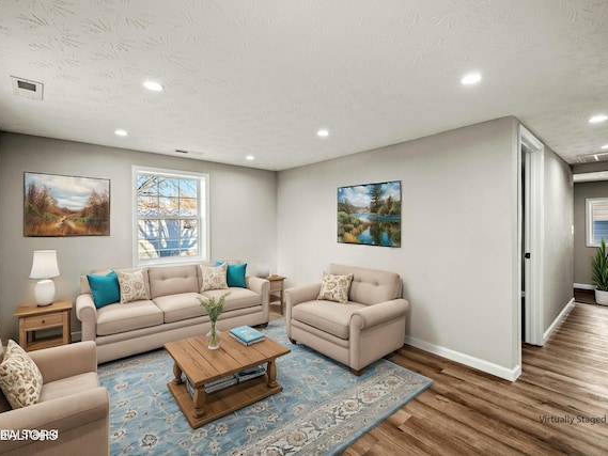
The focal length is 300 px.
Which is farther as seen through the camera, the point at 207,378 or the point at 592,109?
the point at 592,109

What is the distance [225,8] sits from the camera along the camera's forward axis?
1431 mm

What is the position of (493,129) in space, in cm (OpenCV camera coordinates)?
(186, -97, 294)

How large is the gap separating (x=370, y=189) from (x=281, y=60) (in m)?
2.53

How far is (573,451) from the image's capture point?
1964 mm

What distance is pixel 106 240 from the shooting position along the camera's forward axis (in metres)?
4.00

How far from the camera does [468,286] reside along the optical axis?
315 centimetres

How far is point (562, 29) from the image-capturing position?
1568 mm

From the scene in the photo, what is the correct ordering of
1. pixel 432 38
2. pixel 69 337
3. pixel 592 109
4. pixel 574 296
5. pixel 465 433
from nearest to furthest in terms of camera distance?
pixel 432 38 < pixel 465 433 < pixel 592 109 < pixel 69 337 < pixel 574 296

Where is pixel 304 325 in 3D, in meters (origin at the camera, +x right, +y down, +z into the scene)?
(0.00, 1.15, 3.51)

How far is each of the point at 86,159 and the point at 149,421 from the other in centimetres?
330

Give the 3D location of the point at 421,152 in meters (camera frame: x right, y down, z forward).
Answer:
(1.40, -0.90, 3.55)

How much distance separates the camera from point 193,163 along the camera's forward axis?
15.7 feet

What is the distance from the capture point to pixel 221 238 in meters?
5.12

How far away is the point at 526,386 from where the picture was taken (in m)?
2.74

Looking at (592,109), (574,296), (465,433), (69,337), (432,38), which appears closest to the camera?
(432,38)

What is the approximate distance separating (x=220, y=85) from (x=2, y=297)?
3509 mm

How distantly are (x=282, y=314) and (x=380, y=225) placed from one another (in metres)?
2.19

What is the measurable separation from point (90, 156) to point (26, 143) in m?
0.62

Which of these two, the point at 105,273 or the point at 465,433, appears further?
the point at 105,273

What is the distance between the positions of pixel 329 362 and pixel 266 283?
1.55 m

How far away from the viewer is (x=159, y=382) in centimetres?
276

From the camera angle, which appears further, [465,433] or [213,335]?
[213,335]
